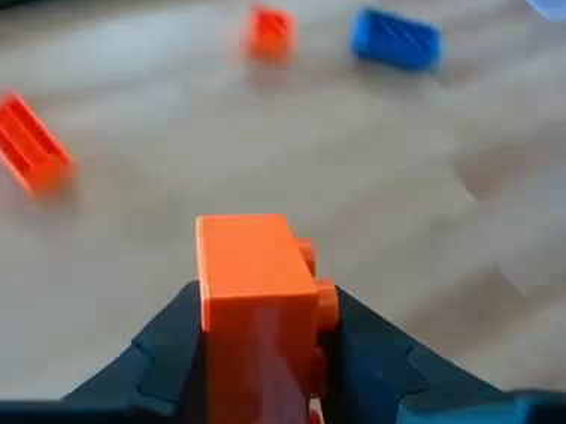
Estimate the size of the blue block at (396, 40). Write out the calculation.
Physical size ≈ 6.9 cm
Endpoints: (354, 30), (440, 51)
Size in pixels = sqrt((440 - 354)^2 + (51 - 30)^2) = 89 px
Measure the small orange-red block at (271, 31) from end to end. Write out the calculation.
Physical size ≈ 3.8 cm
Endpoints: (266, 58), (277, 9)
Size in pixels = sqrt((277 - 266)^2 + (58 - 9)^2) = 50 px
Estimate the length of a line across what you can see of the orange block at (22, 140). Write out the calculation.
Physical size ≈ 3.4 cm
Endpoints: (1, 159), (43, 123)
Size in pixels = sqrt((43 - 1)^2 + (159 - 123)^2) = 55 px
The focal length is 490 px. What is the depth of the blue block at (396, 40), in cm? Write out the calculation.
Distance = focal length * physical size / size in pixels = 490 * 6.9 / 89 = 38.0 cm
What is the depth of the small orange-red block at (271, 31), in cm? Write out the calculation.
Distance = focal length * physical size / size in pixels = 490 * 3.8 / 50 = 37.2 cm
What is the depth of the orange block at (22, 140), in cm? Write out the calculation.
Distance = focal length * physical size / size in pixels = 490 * 3.4 / 55 = 30.3 cm
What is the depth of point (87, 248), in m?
0.295
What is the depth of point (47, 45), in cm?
35.4
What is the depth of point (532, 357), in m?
0.305
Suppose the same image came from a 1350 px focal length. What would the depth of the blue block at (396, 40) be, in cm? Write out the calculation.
Distance = focal length * physical size / size in pixels = 1350 * 6.9 / 89 = 104.7 cm
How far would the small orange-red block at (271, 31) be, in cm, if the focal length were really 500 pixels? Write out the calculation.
Distance = focal length * physical size / size in pixels = 500 * 3.8 / 50 = 38.0 cm
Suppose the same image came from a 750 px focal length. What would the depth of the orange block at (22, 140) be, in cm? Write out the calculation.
Distance = focal length * physical size / size in pixels = 750 * 3.4 / 55 = 46.4 cm
